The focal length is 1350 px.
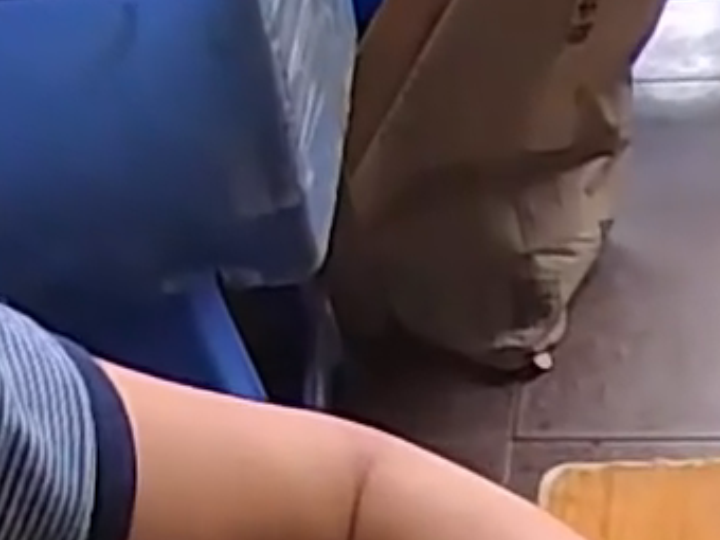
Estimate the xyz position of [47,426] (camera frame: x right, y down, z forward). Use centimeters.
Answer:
(-5.7, 2.9, 26.8)

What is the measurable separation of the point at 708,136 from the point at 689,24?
7.46 inches

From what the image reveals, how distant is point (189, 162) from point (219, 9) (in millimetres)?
136

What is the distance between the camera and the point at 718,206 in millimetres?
1619

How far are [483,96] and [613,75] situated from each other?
0.480ft

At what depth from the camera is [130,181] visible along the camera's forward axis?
877 millimetres

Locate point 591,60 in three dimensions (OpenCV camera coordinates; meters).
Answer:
(0.229, -0.209, 1.318)

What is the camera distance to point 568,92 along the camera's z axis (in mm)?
1345

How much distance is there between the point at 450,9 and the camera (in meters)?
1.29

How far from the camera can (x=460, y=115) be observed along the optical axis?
135.0 centimetres

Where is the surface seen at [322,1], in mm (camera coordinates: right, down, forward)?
(-26, -191, 965)

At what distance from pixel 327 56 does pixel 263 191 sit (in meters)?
0.16

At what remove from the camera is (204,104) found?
81.5 cm

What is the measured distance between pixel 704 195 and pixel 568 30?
1.532ft

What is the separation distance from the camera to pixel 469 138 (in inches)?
53.32

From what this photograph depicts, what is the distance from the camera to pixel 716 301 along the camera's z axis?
4.832ft

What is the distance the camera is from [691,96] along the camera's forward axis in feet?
5.63
